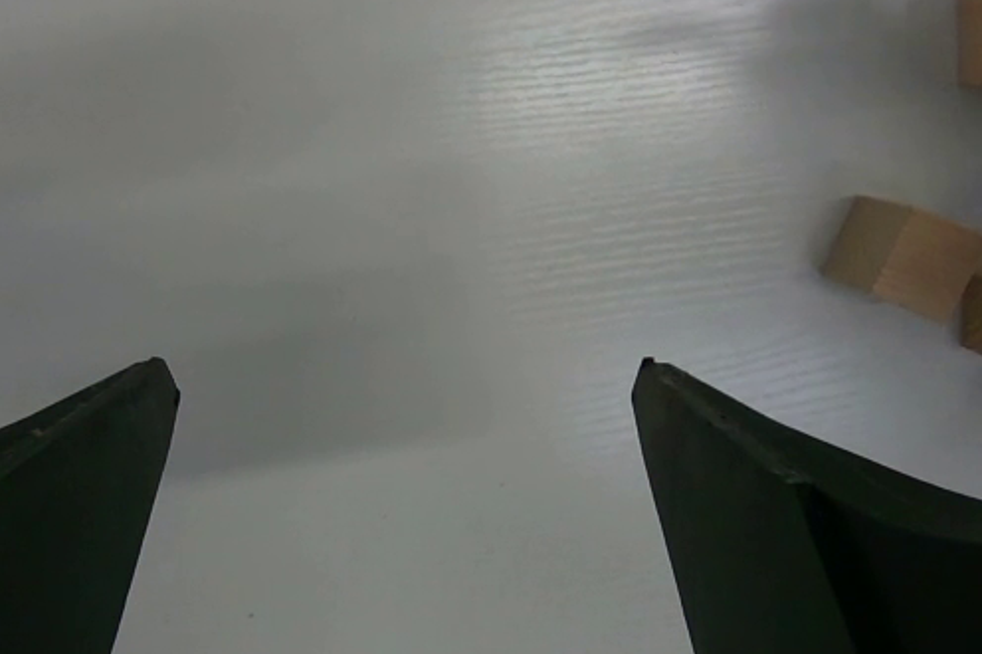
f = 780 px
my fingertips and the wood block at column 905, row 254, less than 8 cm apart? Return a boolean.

False

